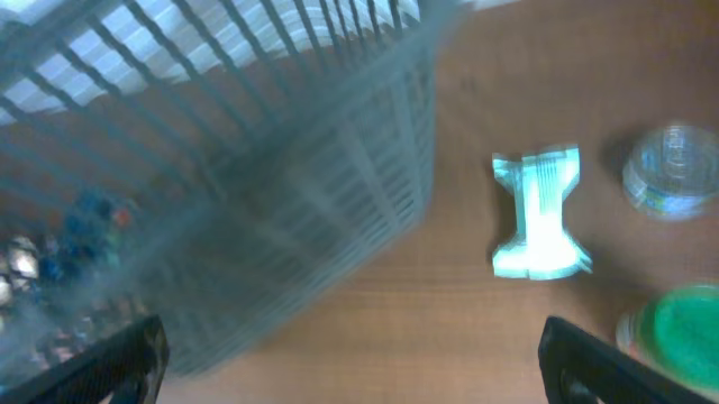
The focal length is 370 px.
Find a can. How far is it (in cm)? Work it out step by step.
Position in the image: (670, 174)
Edges: (670, 126), (670, 219)
Span in pixels = 219 - 126 = 93 px
True span: about 8.8 cm
Distance from the camera = focal length * true span / span in pixels = 370 * 8.8 / 93 = 35.0 cm
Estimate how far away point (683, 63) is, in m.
0.40
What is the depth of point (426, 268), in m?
0.39
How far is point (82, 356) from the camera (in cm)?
7.1
